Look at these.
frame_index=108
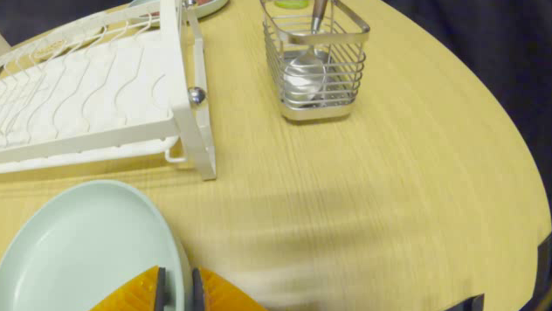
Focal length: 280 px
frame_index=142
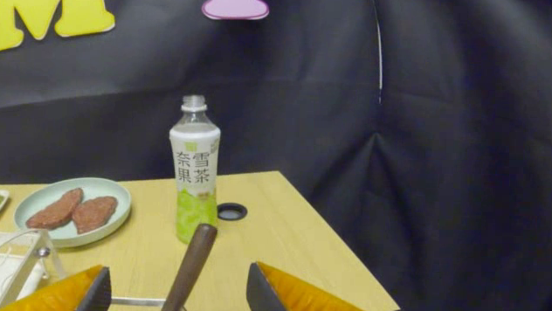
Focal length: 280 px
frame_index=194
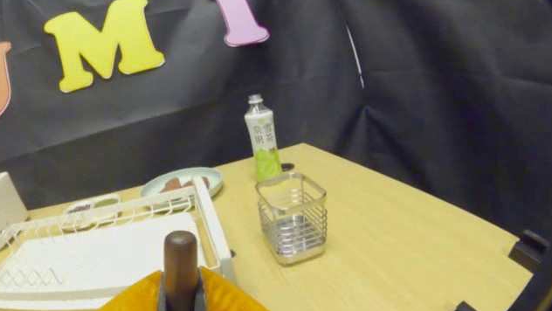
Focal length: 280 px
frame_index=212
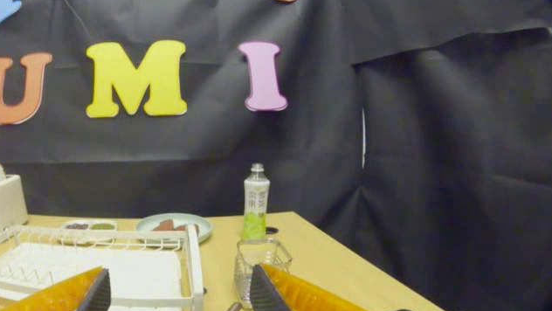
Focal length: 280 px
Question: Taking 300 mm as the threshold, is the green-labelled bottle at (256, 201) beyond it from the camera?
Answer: yes

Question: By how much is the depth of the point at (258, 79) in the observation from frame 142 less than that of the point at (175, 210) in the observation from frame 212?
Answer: 248 mm

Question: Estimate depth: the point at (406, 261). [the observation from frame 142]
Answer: 688 mm

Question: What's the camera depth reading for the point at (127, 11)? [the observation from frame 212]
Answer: 789 mm

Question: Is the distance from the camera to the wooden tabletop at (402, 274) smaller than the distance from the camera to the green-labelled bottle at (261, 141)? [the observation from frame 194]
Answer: yes

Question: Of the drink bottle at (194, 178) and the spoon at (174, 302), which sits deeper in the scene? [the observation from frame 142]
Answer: the drink bottle

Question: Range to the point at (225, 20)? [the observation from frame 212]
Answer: 949 mm

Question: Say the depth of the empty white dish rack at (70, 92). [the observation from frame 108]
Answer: 295 mm

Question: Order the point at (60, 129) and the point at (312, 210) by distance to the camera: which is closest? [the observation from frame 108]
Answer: the point at (312, 210)

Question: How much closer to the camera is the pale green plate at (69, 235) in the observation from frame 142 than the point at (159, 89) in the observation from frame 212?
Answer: 557 mm

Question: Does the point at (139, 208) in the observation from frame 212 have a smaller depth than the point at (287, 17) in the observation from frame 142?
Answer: no

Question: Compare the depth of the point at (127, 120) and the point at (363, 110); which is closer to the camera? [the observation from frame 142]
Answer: the point at (127, 120)

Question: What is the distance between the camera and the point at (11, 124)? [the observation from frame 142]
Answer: 436 mm

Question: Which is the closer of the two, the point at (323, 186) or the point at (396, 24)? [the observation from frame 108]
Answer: the point at (323, 186)

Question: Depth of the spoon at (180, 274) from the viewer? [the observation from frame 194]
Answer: 103 mm

